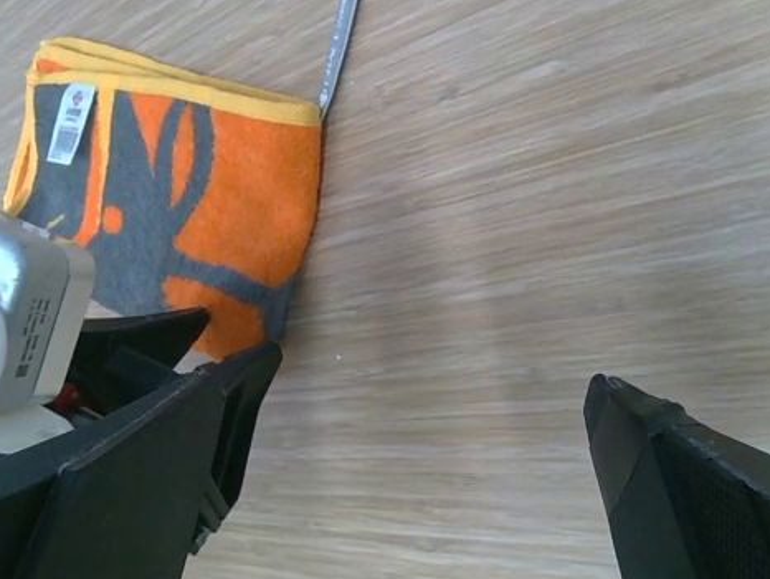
Depth-wise, along the approach, the white tag near (76, 100) lies in front of the fingers by 25.1 cm.
Measured at the fingertips, my distance to the towel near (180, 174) is 22.9 cm.
The lateral shift required before the jaws line up with the white tag near (76, 100) is 19.3 cm left.
